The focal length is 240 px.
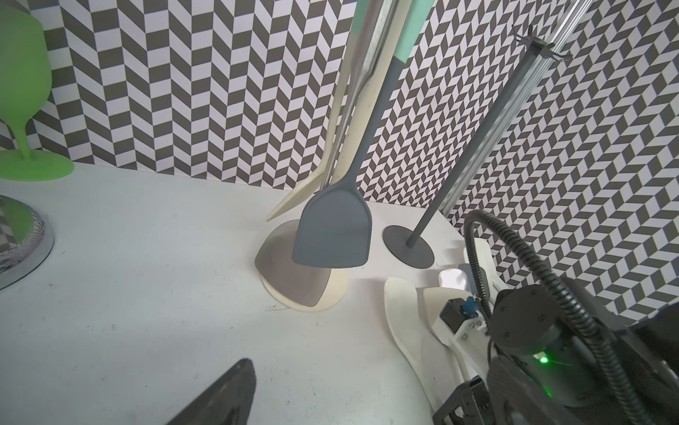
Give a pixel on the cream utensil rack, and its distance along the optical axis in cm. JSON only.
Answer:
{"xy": [339, 291], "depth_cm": 38.9}

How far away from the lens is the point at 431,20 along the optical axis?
0.47 metres

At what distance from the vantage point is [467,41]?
0.53 meters

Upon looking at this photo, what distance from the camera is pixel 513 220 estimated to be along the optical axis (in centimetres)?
71.3

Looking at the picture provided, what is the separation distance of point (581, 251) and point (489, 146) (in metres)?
0.37

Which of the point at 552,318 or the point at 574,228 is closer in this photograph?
the point at 552,318

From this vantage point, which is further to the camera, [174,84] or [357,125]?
[174,84]

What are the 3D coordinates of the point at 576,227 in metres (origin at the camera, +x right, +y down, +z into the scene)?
(0.543, 0.002, 0.589)

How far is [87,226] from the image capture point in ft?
1.00

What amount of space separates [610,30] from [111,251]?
103.4cm

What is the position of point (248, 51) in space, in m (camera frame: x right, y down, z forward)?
(-0.175, -0.263, 0.380)

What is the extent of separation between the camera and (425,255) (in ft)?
1.89

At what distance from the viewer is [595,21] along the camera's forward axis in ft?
1.88

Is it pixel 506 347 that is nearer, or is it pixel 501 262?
pixel 506 347

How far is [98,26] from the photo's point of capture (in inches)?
11.92

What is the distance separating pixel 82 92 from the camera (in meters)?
0.33

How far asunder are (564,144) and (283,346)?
2.568 ft

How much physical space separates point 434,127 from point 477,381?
566 mm

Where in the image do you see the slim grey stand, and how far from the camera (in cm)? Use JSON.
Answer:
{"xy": [397, 239], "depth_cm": 57.6}
